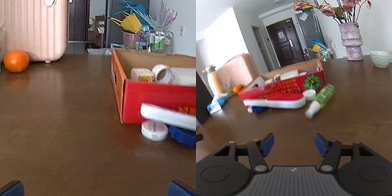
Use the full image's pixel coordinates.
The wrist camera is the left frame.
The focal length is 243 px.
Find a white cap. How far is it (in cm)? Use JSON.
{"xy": [154, 131], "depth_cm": 33.3}
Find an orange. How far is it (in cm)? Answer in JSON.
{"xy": [16, 61], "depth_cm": 54.5}
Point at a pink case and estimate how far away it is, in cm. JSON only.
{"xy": [16, 17], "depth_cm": 56.1}
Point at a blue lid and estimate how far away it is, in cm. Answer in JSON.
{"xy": [186, 136], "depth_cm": 31.1}
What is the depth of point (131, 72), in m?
0.529
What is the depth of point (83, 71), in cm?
58.1
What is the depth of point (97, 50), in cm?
287.8
